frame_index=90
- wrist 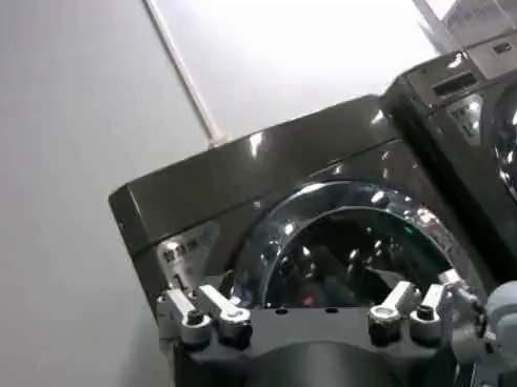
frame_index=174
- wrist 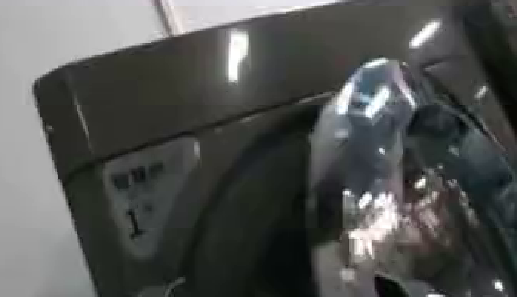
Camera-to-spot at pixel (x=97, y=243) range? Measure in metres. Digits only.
0.58
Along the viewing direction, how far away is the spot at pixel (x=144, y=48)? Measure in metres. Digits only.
0.64
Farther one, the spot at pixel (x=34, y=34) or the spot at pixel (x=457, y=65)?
spot at pixel (x=34, y=34)
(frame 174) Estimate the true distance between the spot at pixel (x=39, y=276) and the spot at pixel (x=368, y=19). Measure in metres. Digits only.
1.05
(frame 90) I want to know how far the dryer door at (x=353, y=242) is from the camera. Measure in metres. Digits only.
0.68
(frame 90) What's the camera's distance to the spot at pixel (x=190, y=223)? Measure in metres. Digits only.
0.64
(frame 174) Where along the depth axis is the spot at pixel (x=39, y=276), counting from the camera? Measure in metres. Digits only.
1.30
